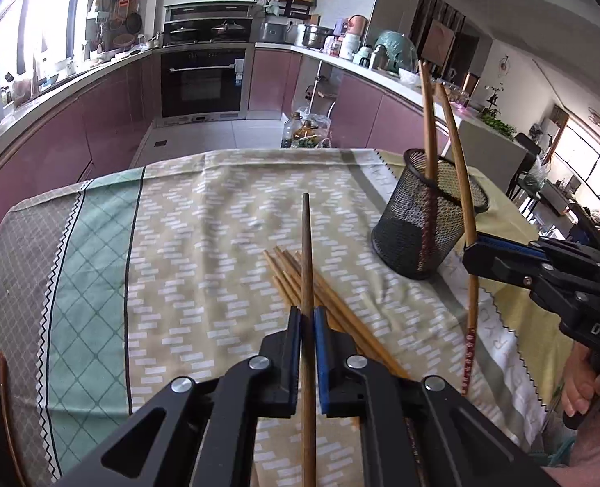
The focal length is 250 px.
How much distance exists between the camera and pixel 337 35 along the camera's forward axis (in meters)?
1.443

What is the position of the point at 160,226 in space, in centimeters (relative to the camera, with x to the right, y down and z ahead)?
(-13.4, -1.7, 21.8)

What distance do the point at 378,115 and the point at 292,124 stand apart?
83.7 cm

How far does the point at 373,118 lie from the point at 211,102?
168.7 cm

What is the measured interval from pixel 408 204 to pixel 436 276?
0.307 ft

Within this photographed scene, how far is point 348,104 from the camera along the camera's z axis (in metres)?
1.174

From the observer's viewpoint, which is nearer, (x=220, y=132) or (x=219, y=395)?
(x=219, y=395)

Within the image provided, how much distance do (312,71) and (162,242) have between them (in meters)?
1.863

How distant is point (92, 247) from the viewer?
0.183m

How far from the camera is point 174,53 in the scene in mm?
1474

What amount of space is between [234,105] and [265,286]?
94.08 inches

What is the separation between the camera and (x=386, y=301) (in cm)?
20.5

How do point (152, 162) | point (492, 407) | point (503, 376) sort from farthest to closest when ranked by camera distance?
point (152, 162) > point (503, 376) > point (492, 407)

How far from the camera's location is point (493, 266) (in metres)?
0.105

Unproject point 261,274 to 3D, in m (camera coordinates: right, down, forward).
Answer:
(-0.031, 0.025, 0.204)

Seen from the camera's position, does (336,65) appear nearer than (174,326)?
No

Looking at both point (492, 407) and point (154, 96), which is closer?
point (492, 407)

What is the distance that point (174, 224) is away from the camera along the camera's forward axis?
222 mm

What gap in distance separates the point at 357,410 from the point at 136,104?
212.2cm

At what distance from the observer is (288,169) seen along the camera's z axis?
0.313 meters

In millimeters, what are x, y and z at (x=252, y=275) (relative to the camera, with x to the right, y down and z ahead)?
(-38, 25, 201)

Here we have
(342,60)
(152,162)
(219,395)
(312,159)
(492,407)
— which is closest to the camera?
(219,395)

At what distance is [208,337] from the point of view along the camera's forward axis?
159mm
